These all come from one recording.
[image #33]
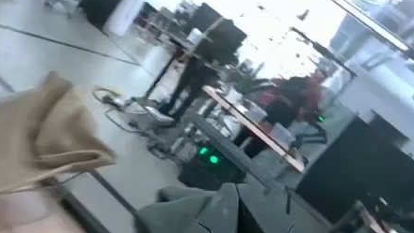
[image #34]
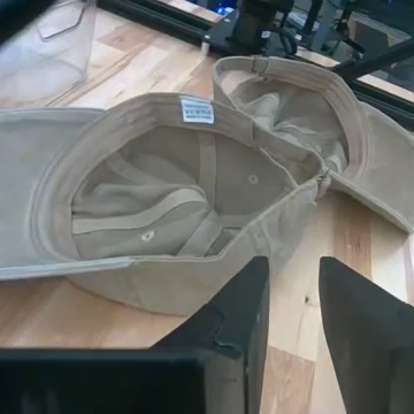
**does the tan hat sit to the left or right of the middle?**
Right.

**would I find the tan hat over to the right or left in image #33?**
Left.

